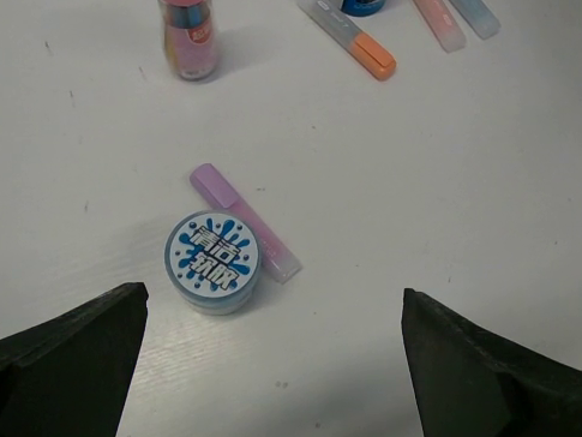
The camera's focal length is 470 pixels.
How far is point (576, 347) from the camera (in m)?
0.394
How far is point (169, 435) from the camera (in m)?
0.344
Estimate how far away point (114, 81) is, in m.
0.415
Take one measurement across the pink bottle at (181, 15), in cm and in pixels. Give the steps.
Physical size ≈ 3.7 cm
Opposite edges: (162, 17), (211, 12)
Apparent size = √((211 - 162)² + (17 - 12)²) = 49 px
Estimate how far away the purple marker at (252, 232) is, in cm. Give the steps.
Physical size ≈ 11.8 cm
Opposite edges: (195, 168), (292, 277)
Apparent size = √((292 - 195)² + (277 - 168)²) = 146 px
Distance = focal length · physical size / apparent size = 470 · 11.8 / 146 = 38.0 cm
